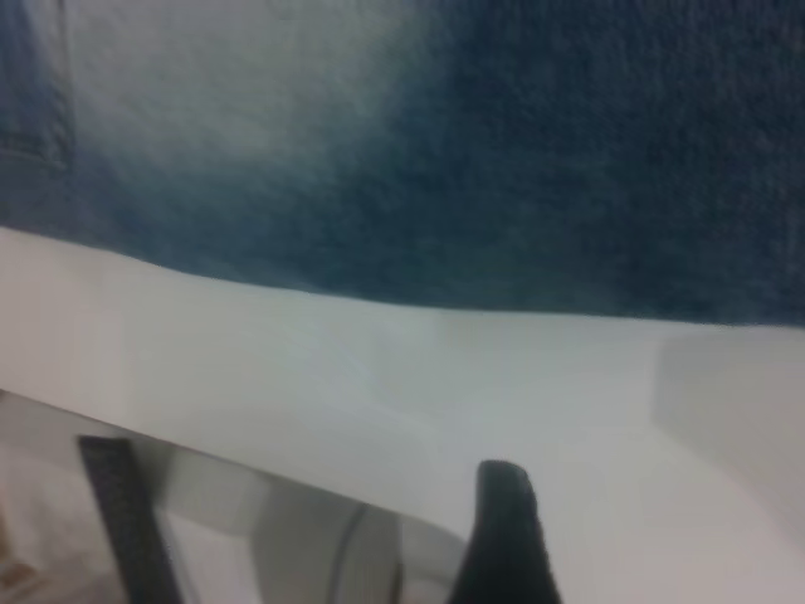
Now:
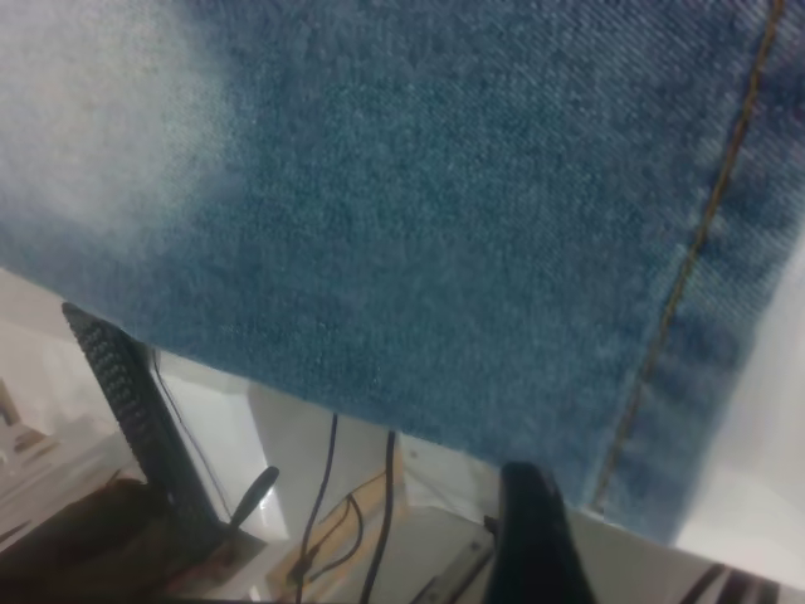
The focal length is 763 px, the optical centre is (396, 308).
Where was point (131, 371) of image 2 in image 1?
[137, 509]
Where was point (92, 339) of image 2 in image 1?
[104, 472]
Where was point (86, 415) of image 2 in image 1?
[81, 552]
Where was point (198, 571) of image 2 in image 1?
out of view
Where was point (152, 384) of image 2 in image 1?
[157, 523]
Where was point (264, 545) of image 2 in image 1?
out of view
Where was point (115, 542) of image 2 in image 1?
out of view
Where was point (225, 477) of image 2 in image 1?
out of view
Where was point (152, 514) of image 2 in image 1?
out of view
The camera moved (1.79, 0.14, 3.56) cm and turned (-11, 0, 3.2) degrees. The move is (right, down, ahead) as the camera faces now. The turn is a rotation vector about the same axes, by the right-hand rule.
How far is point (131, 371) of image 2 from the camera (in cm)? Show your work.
Same point in image 1: (137, 509)
Lens distortion: small
With the camera's turn undone = (137, 509) rotated by (11, 0, -3.2) degrees = (153, 372)
Parallax in x = 153 - 131 = 22 px
Pixels from centre = 153 - 396 = -243 px
Depth = (focal length * move right - pixels from centre * move ahead) / parallax = (763 * 1.79 - (-243) * 3.56) / 22 = (1365.77 - (-865.08)) / 22 = 2230.85 / 22 = 101.4 cm
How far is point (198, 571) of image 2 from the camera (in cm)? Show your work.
Same point in image 1: out of view, so can't triangulate
Estimated depth ~ 104.4 cm
